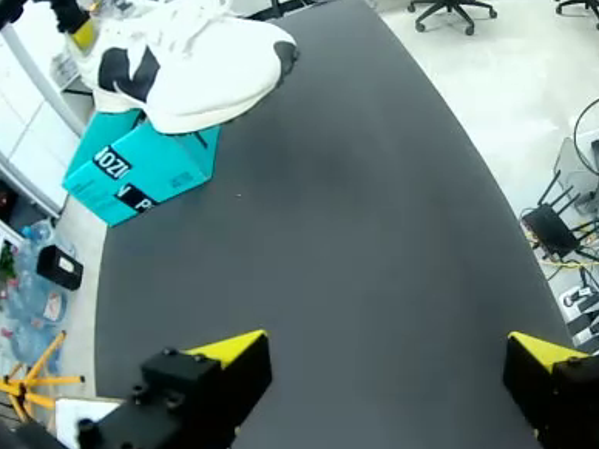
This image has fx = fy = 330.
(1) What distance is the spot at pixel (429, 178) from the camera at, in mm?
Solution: 395mm.
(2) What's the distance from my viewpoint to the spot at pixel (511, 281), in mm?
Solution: 292mm.
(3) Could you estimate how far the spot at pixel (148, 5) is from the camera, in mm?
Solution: 240mm.
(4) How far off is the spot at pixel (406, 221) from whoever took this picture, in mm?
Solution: 378mm.
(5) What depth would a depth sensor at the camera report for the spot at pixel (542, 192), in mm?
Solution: 943mm.
